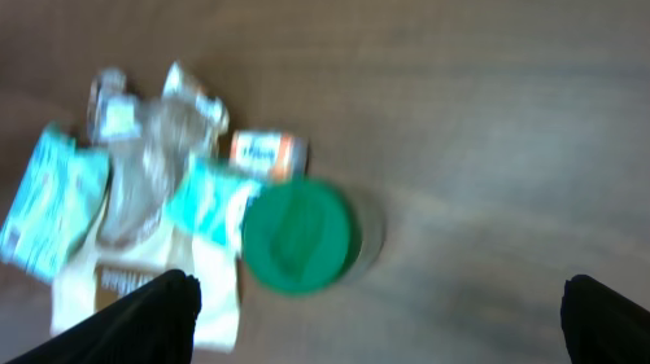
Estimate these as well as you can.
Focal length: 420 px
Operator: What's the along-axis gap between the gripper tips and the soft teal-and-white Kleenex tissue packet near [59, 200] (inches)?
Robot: 8.6 inches
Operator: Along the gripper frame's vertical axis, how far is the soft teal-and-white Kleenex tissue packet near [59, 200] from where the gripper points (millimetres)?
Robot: down 116 millimetres
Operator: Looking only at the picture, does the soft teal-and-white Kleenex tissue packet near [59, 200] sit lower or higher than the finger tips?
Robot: higher
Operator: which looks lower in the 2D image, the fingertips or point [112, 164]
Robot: the fingertips
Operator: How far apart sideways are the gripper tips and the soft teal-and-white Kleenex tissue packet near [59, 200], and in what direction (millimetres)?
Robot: left 273 millimetres
